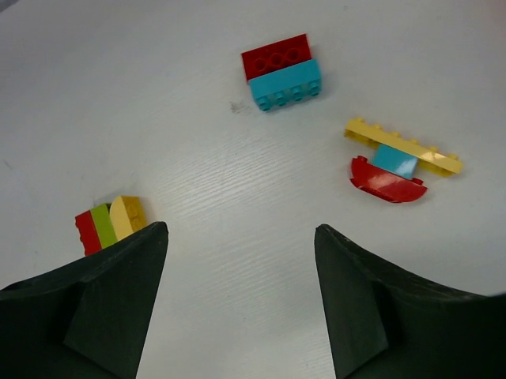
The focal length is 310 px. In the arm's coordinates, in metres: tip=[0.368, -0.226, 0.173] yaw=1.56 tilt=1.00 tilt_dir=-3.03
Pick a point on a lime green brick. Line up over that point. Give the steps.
Lime green brick: pixel (100, 217)
Spot straight below the gripper: (274, 228)
Error right in the image: about -0.170 m
Error up in the image: about 0.010 m
Image right, in the arm's axes = (cos(yaw), sin(yaw)) = (cos(1.56), sin(1.56)) = (0.011, 1.000)
Image up, in the arm's axes = (-sin(yaw), cos(yaw)) = (-1.000, 0.011)
Move = error right * image right + error up * image up = -0.170 * (0.011, 1.000) + 0.010 * (-1.000, 0.011) = (-0.012, -0.170) m
New position = tip + move = (0.368, -0.226) + (-0.012, -0.170) = (0.356, -0.396) m
Length of the move = sqrt((-0.012)^2 + (-0.170)^2) = 0.170 m
Lined up already (within 0.02 m)? 0.170 >= 0.02, so no
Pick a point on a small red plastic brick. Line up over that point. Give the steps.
Small red plastic brick: pixel (281, 54)
Spot straight below the gripper: (274, 228)
Error right in the image: about 0.011 m
Error up in the image: about 0.159 m
Image right, in the arm's axes = (cos(yaw), sin(yaw)) = (cos(1.56), sin(1.56)) = (0.011, 1.000)
Image up, in the arm's axes = (-sin(yaw), cos(yaw)) = (-1.000, 0.011)
Move = error right * image right + error up * image up = 0.011 * (0.011, 1.000) + 0.159 * (-1.000, 0.011) = (-0.159, 0.013) m
New position = tip + move = (0.368, -0.226) + (-0.159, 0.013) = (0.209, -0.213) m
Length of the move = sqrt((-0.159)^2 + 0.013^2) = 0.160 m
Lined up already (within 0.02 m)? 0.160 >= 0.02, so no
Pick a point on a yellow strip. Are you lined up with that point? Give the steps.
Yellow strip: pixel (371, 136)
Spot straight below the gripper: (274, 228)
Error right in the image: about 0.086 m
Error up in the image: about 0.076 m
Image right, in the arm's axes = (cos(yaw), sin(yaw)) = (cos(1.56), sin(1.56)) = (0.011, 1.000)
Image up, in the arm's axes = (-sin(yaw), cos(yaw)) = (-1.000, 0.011)
Move = error right * image right + error up * image up = 0.086 * (0.011, 1.000) + 0.076 * (-1.000, 0.011) = (-0.075, 0.087) m
New position = tip + move = (0.368, -0.226) + (-0.075, 0.087) = (0.293, -0.139) m
Length of the move = sqrt((-0.075)^2 + 0.087^2) = 0.115 m
Lined up (within 0.02 m)? 0.115 >= 0.02, so no
